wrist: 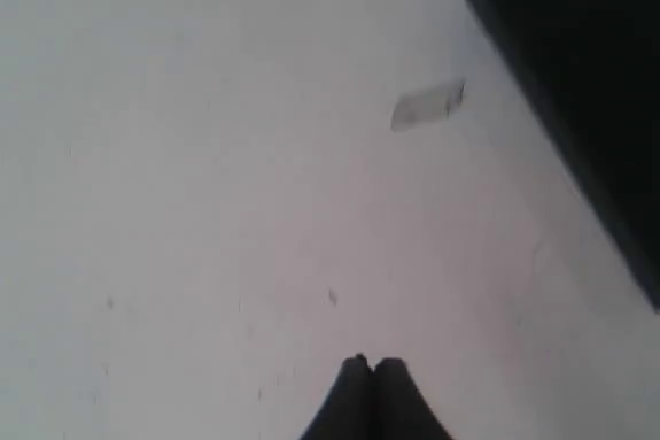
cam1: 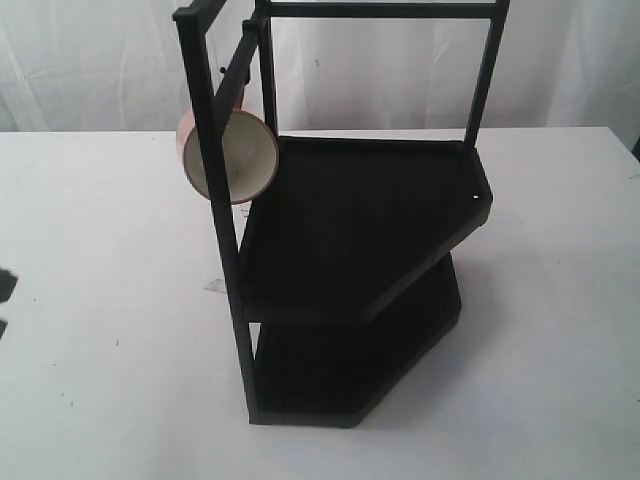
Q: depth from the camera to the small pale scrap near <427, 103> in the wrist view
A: approximately 377 millimetres
